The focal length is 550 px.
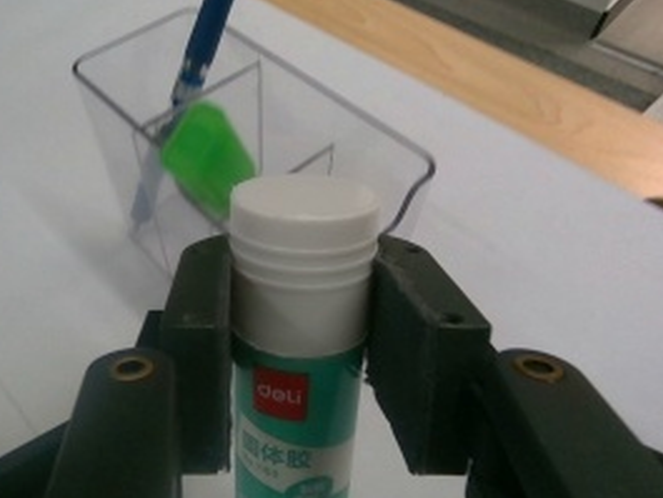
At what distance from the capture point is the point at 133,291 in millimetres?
252

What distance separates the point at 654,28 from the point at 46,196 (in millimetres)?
1746

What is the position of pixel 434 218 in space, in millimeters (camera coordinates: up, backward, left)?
(16, -295, -52)

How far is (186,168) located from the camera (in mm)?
172

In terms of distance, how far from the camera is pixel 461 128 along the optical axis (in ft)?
1.12

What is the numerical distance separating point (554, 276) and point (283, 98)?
0.16 m

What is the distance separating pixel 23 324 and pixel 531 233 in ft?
0.84

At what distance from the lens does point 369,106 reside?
1.140ft

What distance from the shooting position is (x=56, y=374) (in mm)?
224

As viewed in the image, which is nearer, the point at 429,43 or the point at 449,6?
the point at 429,43

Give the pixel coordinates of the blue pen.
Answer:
(188, 88)

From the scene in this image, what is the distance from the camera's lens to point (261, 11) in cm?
40.3

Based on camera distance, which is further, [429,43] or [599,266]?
[429,43]

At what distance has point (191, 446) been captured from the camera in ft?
0.23

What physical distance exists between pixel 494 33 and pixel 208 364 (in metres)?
1.67

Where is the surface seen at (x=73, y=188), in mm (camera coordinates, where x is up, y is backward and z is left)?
(34, -286, 144)

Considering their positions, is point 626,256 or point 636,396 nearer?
point 636,396

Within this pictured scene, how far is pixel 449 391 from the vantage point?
0.243 feet
